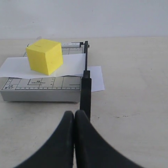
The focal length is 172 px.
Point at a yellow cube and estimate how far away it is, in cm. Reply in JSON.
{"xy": [44, 56], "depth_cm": 37.9}
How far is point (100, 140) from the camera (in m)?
0.079
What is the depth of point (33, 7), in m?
0.619
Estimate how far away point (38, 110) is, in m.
0.369
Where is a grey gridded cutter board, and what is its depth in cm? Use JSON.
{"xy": [40, 89], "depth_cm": 36.8}
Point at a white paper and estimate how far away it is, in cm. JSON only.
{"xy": [12, 69], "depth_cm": 43.8}
